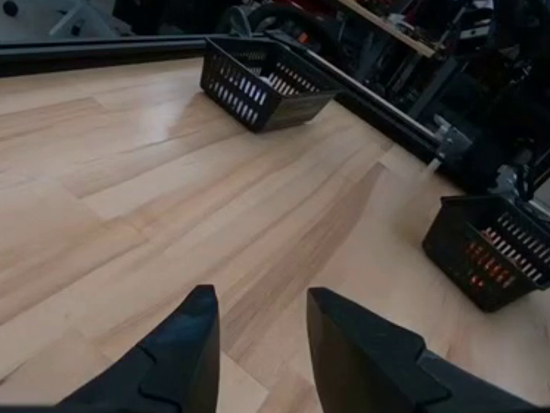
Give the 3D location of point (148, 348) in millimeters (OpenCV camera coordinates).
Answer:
(-20, 22, 72)

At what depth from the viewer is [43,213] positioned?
0.268 m

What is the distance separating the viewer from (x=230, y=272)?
31.1 cm

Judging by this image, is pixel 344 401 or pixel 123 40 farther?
pixel 123 40

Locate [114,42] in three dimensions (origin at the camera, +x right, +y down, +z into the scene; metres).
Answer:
(-0.161, -0.164, 0.472)

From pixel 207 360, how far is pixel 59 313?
0.572ft

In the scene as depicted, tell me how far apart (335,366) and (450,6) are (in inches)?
128.42

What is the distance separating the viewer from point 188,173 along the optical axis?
378mm

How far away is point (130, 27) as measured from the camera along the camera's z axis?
8.939ft

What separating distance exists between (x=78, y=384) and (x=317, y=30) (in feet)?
9.221

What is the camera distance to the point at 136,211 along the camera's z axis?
1.016ft

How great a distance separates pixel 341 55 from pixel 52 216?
108.40 inches

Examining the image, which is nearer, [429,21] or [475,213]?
[475,213]

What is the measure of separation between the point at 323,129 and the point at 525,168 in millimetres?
323

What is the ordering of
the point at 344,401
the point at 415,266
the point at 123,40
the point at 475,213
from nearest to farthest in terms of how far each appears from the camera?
the point at 344,401
the point at 415,266
the point at 123,40
the point at 475,213

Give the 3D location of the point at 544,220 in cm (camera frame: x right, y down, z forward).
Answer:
(37.7, 2.1, 70.5)

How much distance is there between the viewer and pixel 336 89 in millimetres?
577

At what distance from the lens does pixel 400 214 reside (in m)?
0.521

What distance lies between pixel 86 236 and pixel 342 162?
1.132ft

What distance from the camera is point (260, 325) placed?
0.939 ft

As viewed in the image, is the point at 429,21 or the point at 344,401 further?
the point at 429,21

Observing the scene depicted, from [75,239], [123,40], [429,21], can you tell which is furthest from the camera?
[429,21]

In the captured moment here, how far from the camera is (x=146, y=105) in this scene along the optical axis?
0.430m
